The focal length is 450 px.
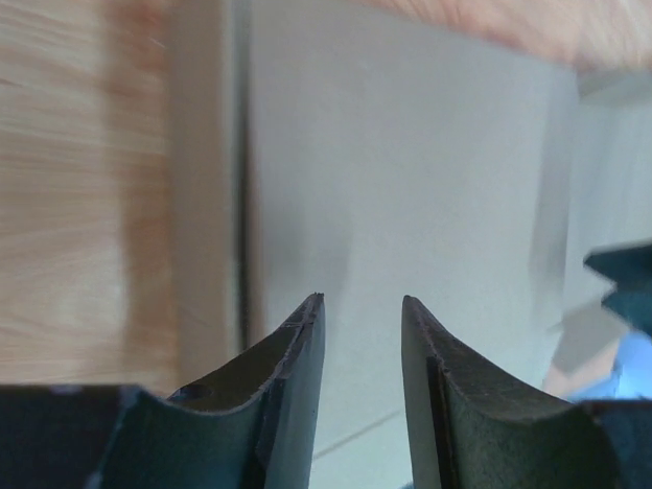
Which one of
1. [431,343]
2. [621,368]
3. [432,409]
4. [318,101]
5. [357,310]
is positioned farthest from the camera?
[621,368]

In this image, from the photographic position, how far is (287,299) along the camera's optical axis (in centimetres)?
17.5

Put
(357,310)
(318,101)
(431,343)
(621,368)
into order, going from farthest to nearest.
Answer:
(621,368) → (357,310) → (318,101) → (431,343)

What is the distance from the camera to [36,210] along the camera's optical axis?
0.182m

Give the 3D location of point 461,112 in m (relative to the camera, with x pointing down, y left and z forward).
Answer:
(-0.067, -0.068, 0.222)

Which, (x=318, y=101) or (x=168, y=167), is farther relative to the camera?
(x=168, y=167)

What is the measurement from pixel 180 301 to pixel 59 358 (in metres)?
0.053

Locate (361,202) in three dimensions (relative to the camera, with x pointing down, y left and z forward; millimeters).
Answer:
(-18, -15, 189)

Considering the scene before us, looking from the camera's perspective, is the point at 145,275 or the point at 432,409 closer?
the point at 432,409

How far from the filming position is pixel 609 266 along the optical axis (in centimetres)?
29.7

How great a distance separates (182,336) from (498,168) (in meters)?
0.193

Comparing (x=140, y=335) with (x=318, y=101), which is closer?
(x=318, y=101)

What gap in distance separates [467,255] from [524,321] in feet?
0.309

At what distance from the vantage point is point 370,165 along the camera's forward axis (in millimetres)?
190

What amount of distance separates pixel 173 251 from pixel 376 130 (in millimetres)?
109

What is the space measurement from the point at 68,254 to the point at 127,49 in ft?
0.282

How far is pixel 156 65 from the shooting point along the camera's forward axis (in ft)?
0.639

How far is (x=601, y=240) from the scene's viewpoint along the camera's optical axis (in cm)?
55.1

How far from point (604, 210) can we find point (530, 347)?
0.318 meters

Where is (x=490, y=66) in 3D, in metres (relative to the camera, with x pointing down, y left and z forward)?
(-0.094, -0.087, 0.231)

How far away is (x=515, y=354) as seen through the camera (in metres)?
0.303

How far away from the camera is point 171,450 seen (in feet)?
0.124

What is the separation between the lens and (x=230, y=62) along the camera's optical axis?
5.85 inches
